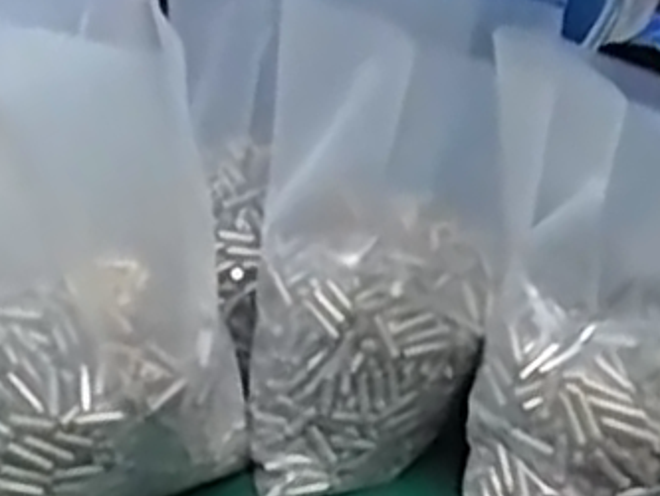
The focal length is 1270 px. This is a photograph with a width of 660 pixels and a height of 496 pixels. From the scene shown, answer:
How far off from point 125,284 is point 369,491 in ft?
0.481

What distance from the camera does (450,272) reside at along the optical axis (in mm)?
578

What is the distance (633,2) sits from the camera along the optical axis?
106.7cm

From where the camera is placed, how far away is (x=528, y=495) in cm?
52.0

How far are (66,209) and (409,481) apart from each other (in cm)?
19.9

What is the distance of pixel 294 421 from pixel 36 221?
144 mm

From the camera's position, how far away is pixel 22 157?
53.8 cm

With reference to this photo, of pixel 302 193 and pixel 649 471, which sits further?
pixel 302 193

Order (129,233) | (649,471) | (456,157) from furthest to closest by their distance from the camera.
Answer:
(456,157), (129,233), (649,471)

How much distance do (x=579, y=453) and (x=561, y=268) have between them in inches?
3.01

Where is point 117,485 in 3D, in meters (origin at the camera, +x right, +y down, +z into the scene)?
(-0.089, 0.099, 0.539)

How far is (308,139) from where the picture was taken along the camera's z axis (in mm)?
575

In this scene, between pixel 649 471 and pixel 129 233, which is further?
pixel 129 233

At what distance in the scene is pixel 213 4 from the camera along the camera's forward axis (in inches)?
25.24

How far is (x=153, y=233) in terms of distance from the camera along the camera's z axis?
54.5 cm

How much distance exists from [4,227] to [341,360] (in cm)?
15.8

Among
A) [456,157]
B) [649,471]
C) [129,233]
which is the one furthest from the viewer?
[456,157]

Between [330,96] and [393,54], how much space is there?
0.157 feet

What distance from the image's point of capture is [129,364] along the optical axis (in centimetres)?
52.9

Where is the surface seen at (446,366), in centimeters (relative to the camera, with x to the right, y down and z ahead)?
(5.2, 5.2, 56.5)

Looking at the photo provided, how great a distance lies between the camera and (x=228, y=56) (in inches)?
25.23

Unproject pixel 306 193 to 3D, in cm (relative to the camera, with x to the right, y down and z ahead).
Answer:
(-1.1, -2.5, 58.1)

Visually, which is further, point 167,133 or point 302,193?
point 302,193
